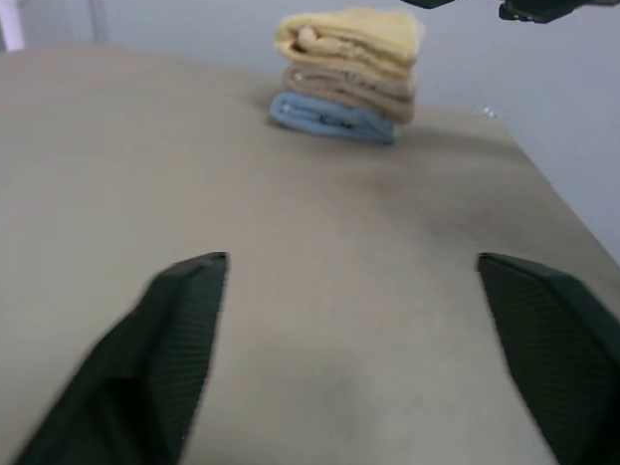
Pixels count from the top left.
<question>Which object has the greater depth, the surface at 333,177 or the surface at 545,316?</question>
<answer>Looks like the surface at 333,177.</answer>
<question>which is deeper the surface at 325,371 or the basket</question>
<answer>I can't spot any basket.</answer>
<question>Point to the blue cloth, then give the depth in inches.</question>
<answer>333,116, 17 in</answer>
